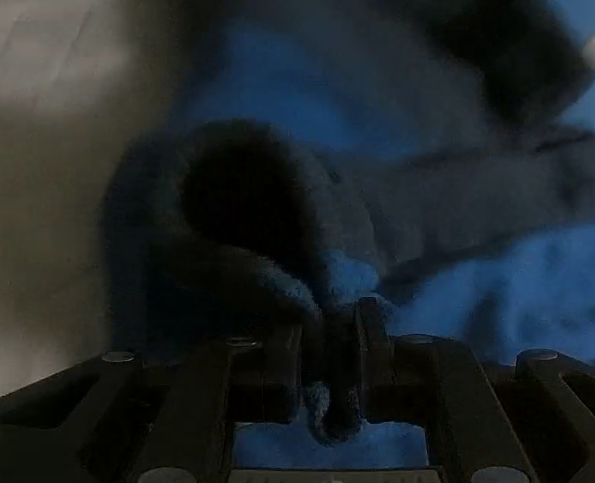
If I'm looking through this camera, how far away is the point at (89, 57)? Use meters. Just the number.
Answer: 0.243
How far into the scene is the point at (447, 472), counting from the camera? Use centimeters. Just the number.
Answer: 6.6
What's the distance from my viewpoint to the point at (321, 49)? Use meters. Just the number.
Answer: 0.276
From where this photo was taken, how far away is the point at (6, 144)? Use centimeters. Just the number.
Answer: 20.3
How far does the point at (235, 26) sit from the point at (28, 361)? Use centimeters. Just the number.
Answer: 17.3
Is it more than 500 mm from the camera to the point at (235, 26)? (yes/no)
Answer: No.
